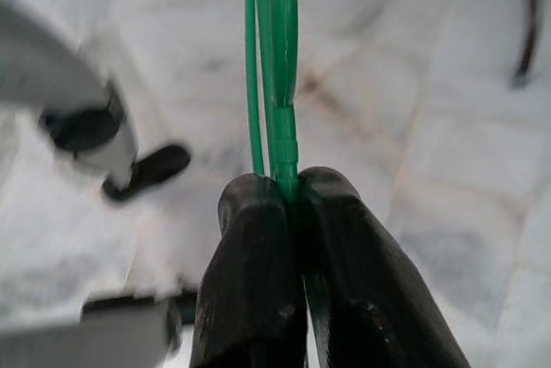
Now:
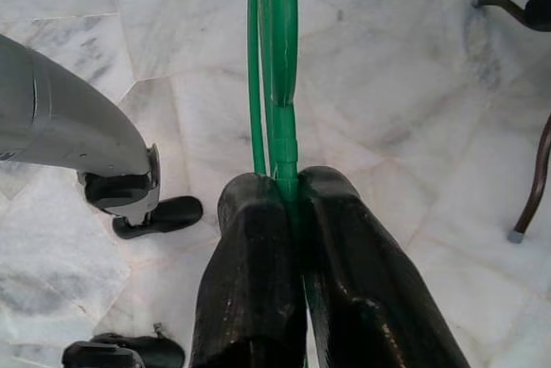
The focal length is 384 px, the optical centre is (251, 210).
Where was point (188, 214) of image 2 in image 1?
[175, 159]
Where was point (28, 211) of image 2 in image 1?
[15, 207]
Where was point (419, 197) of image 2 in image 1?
[407, 75]
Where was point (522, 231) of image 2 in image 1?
[524, 74]
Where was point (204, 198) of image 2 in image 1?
[188, 140]
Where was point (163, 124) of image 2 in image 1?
[121, 78]
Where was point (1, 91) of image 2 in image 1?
out of view
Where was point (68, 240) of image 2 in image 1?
[64, 223]
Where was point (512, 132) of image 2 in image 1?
out of view
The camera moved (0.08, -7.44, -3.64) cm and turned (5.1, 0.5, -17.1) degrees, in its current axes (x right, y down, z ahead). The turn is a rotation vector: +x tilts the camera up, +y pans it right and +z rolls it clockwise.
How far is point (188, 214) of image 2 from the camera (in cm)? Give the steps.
Same point in image 1: (175, 159)
Lens distortion: small
With the camera's turn undone = (175, 159) rotated by (-5.1, -0.5, 17.1) degrees = (186, 173)
Shift in y = 173 - 214 = -41 px
Pixels from centre = 173 - 210 = -37 px
Depth = (focal length × move down - pixels from centre × move ahead) / shift = (384 × (-7.44) - (-37) × (-3.64)) / (-41) = (-2856.96 - 134.68) / (-41) = -2991.64 / (-41) = 73.0 cm
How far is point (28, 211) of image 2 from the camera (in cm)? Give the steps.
Same point in image 1: (15, 207)
Lens distortion: small
With the camera's turn undone = (15, 207) rotated by (-5.1, -0.5, 17.1) degrees = (18, 171)
Shift in y = 171 - 211 = -40 px
Pixels from centre = 171 - 210 = -39 px
Depth = (focal length × move down - pixels from centre × move ahead) / shift = (384 × (-7.44) - (-39) × (-3.64)) / (-40) = (-2856.96 - 141.96) / (-40) = -2998.92 / (-40) = 75.0 cm
